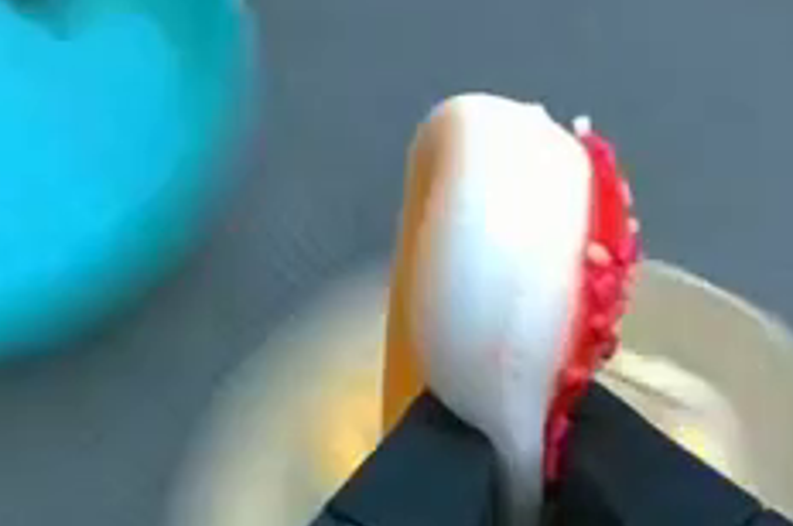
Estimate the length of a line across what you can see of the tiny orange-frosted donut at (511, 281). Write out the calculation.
Real span: about 2.0 cm
Edges: (388, 336), (608, 365)
Span in the image = sqrt((608 - 388)^2 + (365 - 336)^2) = 222 px
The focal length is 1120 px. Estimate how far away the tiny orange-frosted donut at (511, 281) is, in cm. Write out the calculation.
Depth = focal length * real span / span in the image = 1120 * 2.0 / 222 = 10.1 cm
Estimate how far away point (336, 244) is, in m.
0.38
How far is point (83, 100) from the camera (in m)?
0.41
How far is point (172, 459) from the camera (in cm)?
35.3
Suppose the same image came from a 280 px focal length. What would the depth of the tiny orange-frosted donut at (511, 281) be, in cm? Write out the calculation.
Depth = focal length * real span / span in the image = 280 * 2.0 / 222 = 2.5 cm
